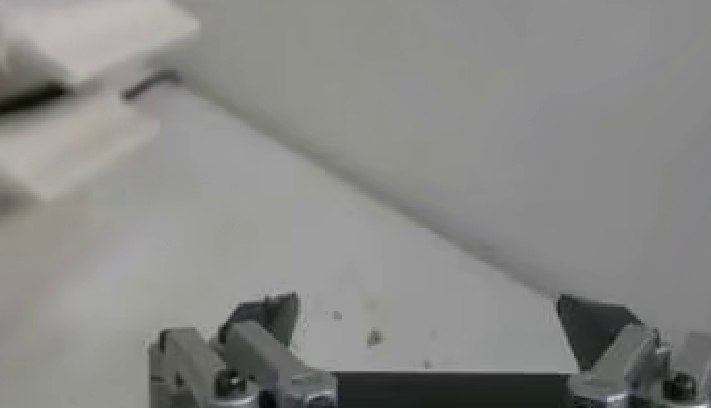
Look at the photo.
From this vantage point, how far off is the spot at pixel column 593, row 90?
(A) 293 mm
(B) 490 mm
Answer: B
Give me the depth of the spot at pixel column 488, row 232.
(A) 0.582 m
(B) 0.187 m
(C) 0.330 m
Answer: A
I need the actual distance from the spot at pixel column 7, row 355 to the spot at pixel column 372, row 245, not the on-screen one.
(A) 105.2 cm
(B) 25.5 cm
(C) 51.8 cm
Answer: B
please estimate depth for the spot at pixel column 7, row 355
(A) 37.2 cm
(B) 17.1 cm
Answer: A
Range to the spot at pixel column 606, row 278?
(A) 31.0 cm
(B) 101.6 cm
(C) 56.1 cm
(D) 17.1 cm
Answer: C
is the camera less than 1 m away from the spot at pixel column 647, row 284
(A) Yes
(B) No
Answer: A
